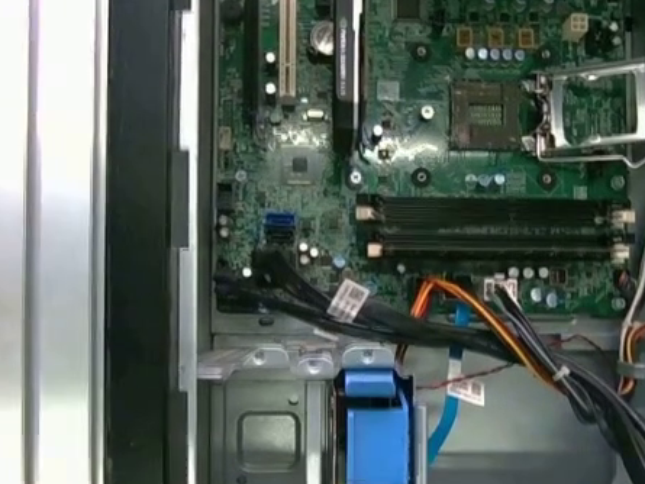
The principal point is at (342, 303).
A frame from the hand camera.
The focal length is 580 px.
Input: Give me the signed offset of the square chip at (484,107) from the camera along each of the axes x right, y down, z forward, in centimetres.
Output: (8.4, -11.6, 33.8)
